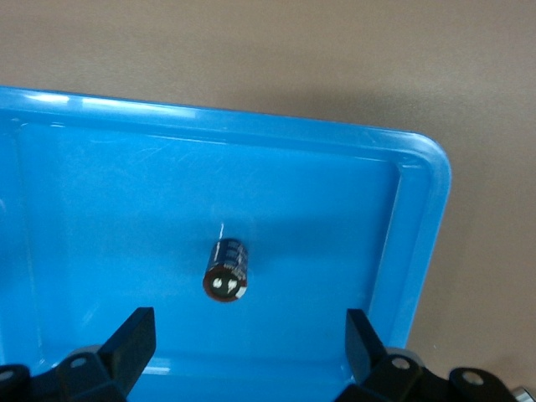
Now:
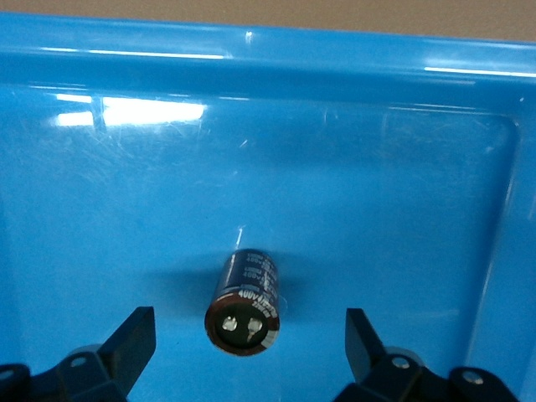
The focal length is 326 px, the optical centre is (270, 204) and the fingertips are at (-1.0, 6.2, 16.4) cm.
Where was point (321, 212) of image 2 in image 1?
[277, 215]
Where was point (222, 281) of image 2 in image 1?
[212, 258]
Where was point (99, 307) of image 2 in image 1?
[124, 276]
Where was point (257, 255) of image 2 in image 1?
[234, 243]
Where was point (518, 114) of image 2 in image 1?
[398, 162]
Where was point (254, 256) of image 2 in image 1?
[232, 243]
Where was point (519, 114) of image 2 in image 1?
[399, 162]
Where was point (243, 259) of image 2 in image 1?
[225, 245]
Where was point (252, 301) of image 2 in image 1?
[231, 270]
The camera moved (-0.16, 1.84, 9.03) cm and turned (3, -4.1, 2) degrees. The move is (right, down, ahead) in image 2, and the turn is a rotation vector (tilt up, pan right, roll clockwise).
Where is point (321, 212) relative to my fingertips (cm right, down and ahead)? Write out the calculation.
In image 1: (277, 215)
Lens distortion: small
Corrected for the turn = (277, 215) rotated by (-3, 4.1, -2) degrees = (301, 232)
Parallax in x = 301 - 321 = -20 px
Pixels from centre = 301 - 270 = 31 px
Depth = (focal length * move right - pixels from centre * move ahead) / parallax = (326 * (-0.16) - 31 * 9.03) / (-20) = (-52.16 - 279.93) / (-20) = -332.09 / (-20) = 16.6 cm
Right of the camera = (x - centre x) * depth / focal length = (321 - 270) * 16.6 / 326 = 2.6 cm
Down from the camera = (y - centre y) * depth / focal length = (212 - 204) * 16.6 / 326 = 0.4 cm
Offset = (right, down, depth) - fingertips = (2.6, 0.4, 16.6) - (-1.0, 6.2, 16.4) = (3.6, -5.8, 0.2) cm
Would the fingertips close on that exact spot? no
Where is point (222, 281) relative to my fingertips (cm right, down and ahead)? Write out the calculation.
In image 1: (212, 258)
Lens distortion: small
Corrected for the turn = (212, 258) rotated by (-3, 4.1, -2) degrees = (238, 277)
Parallax in x = 238 - 222 = 16 px
Pixels from centre = 238 - 270 = -32 px
Depth = (focal length * move right - pixels from centre * move ahead) / parallax = (326 * (-0.16) - (-32) * 9.03) / 16 = (-52.16 - (-288.96)) / 16 = 236.8 / 16 = 14.8 cm
Right of the camera = (x - centre x) * depth / focal length = (222 - 270) * 14.8 / 326 = -2.2 cm
Down from the camera = (y - centre y) * depth / focal length = (281 - 204) * 14.8 / 326 = 3.5 cm
Offset = (right, down, depth) - fingertips = (-2.2, 3.5, 14.8) - (-1.0, 6.2, 16.4) = (-1.2, -2.7, -1.6) cm
Would the fingertips close on that exact spot? no
